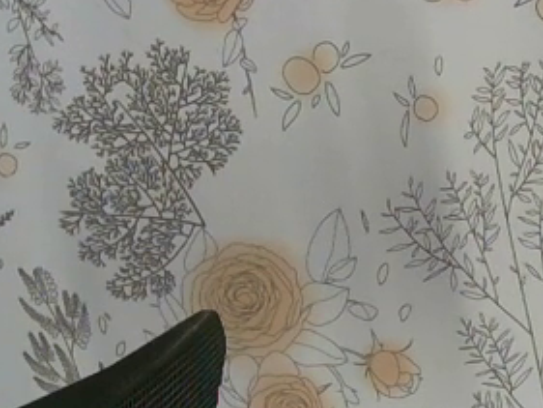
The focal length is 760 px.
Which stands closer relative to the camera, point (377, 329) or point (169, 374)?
point (169, 374)

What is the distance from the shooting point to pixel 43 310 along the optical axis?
10.75 inches

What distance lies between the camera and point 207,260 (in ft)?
0.863

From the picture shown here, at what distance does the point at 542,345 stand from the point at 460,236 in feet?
0.157

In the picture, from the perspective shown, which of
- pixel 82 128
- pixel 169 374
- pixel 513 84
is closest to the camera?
pixel 169 374

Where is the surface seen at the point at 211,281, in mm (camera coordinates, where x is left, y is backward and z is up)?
(19, -264, -26)

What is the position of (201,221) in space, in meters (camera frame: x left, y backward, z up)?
(0.022, -0.262, -0.006)

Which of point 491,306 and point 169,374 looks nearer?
point 169,374

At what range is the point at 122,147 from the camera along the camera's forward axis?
0.263 metres

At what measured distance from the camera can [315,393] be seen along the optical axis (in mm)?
263

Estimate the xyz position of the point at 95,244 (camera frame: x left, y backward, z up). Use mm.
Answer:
(58, -268, -14)

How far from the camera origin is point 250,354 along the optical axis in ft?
0.869

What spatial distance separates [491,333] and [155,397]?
0.168 meters

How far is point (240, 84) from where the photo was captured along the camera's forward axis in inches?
10.04

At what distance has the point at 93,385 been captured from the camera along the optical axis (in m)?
0.108

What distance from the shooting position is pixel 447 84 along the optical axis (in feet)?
0.805

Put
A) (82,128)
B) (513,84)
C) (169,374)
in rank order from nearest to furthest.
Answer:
(169,374), (513,84), (82,128)

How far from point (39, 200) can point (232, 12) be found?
0.294 feet

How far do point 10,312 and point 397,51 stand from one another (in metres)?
0.157

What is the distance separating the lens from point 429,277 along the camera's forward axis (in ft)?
0.831

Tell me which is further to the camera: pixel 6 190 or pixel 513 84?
pixel 6 190

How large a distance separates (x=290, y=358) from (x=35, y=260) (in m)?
0.092

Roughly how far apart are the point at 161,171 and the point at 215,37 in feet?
0.155
